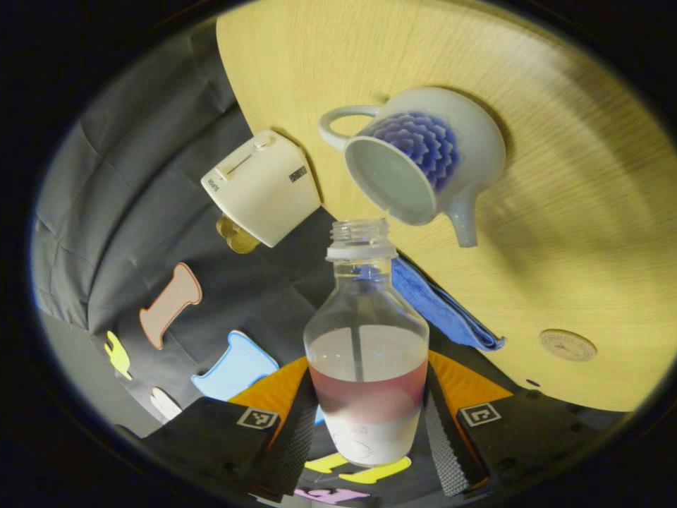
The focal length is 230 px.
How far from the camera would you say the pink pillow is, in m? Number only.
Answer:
not in this picture
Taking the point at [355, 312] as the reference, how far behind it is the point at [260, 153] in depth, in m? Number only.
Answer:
0.224
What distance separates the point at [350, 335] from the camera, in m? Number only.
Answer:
0.087
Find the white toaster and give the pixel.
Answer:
[261, 187]
